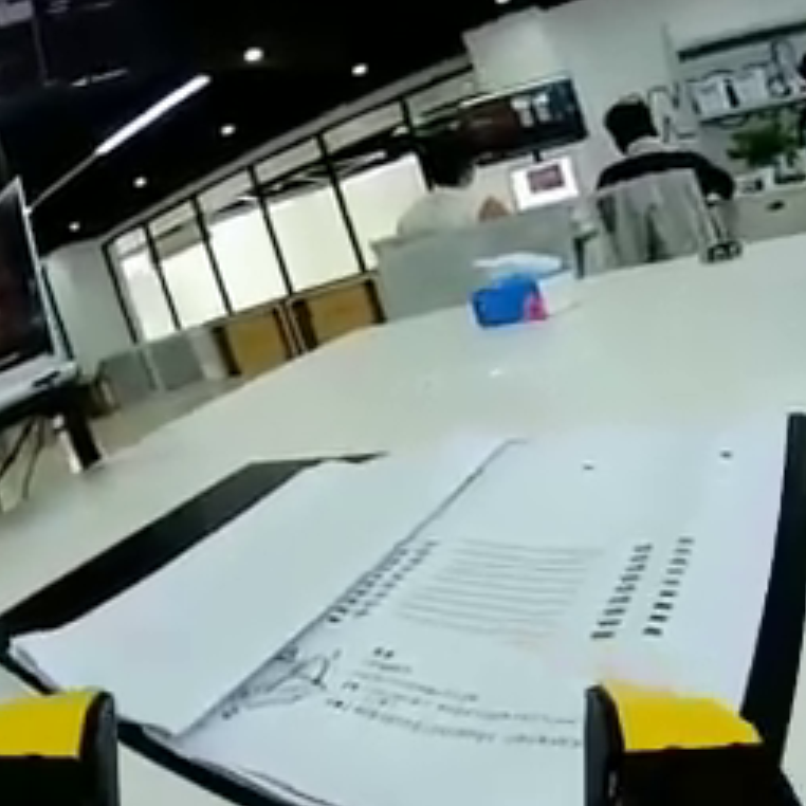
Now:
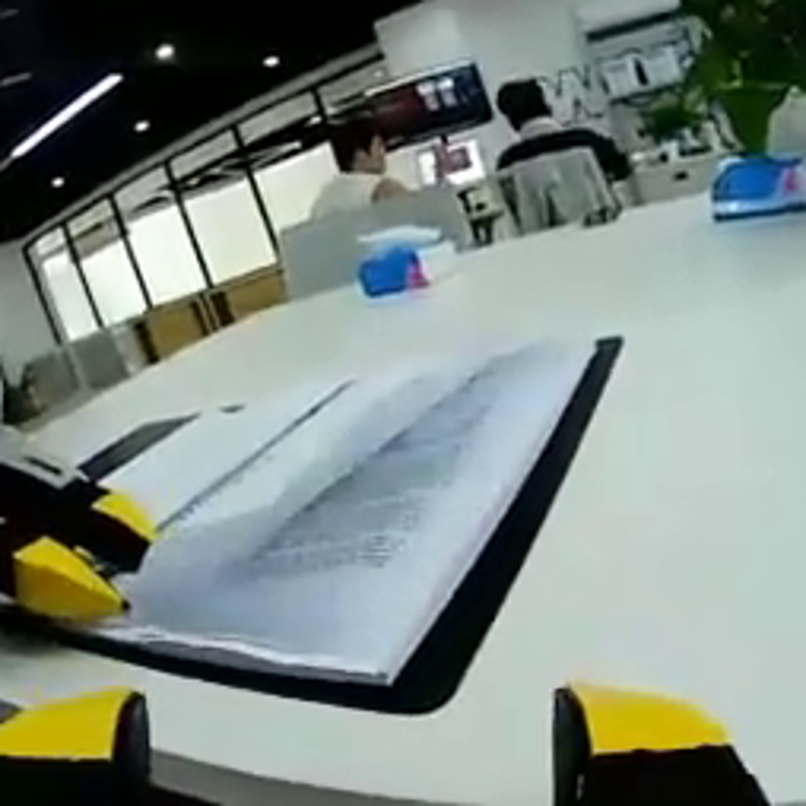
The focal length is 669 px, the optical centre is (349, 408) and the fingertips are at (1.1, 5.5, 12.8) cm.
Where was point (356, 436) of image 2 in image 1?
[521, 508]
